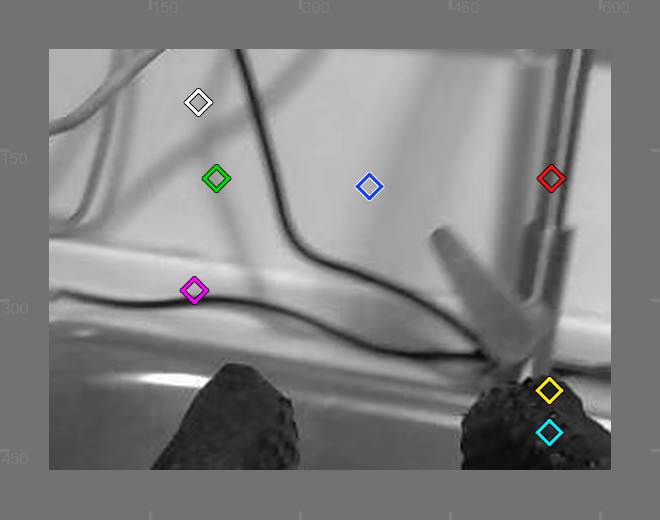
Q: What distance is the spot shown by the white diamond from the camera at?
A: approximately 51.7 cm
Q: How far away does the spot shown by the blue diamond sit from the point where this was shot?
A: approximately 49.2 cm
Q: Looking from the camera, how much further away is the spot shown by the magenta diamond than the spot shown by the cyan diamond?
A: approximately 43.7 cm
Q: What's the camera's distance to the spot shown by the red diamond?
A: approximately 39.9 cm
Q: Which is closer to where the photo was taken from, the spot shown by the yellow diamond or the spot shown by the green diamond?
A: the spot shown by the yellow diamond
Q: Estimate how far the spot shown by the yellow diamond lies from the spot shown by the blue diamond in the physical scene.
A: approximately 40.4 cm
